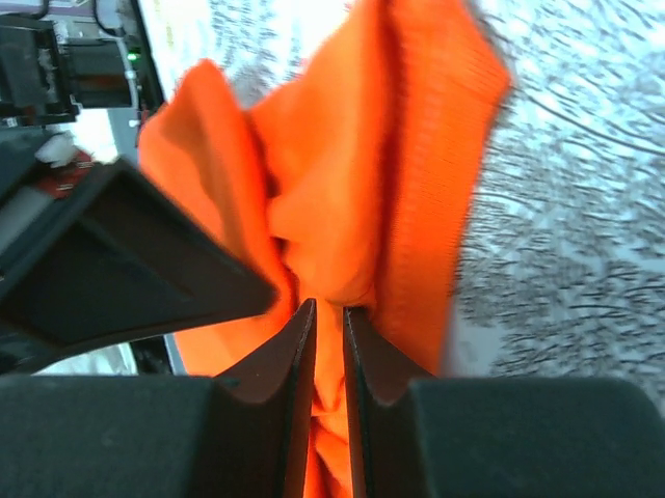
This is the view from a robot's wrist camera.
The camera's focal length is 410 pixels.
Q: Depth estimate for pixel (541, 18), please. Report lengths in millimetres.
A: 77mm
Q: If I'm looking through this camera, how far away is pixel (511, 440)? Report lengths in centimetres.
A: 3.1cm
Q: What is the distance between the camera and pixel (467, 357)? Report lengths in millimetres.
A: 113mm
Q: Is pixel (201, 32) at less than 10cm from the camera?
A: nope
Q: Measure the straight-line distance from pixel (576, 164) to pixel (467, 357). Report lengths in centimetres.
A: 5.9cm
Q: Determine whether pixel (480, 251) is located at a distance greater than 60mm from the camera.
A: yep
